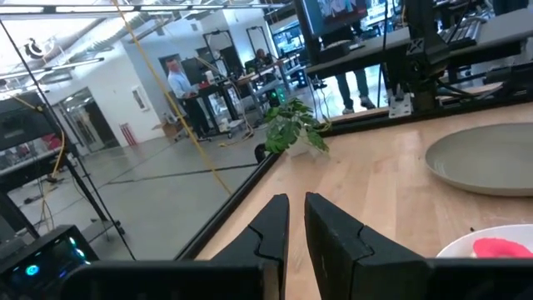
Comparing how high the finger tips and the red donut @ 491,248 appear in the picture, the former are higher.
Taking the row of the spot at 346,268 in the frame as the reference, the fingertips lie above it.
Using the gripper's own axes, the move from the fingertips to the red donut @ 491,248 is 21.1 cm right, 12.4 cm down and 12.1 cm forward.
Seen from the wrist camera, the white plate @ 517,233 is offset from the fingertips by 24.8 cm right.
